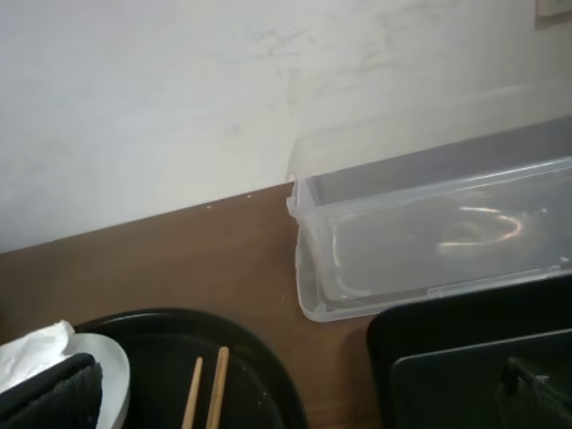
How far does the camera sit from the round black tray located at (163, 337) (inches)? No need to be exact. Format: JSON
Answer:
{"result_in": 15}
Say whether the arm needs to shift left or right to align with the round black tray located at (163, 337). Format: JSON
Answer:
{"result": "left"}
